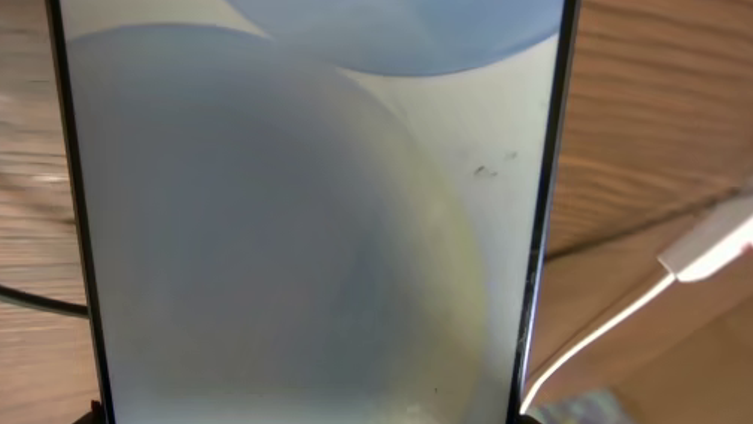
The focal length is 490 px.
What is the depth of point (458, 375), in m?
0.084
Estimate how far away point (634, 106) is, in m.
0.231
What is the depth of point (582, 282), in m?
0.391
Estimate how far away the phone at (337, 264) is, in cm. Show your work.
Physical size ≈ 7.4 cm
Edge pixels: (84, 264), (539, 264)
Size in the image = 539 - 84 = 455 px
Depth = focal length × physical size / size in the image = 490 × 7.4 / 455 = 8.0 cm
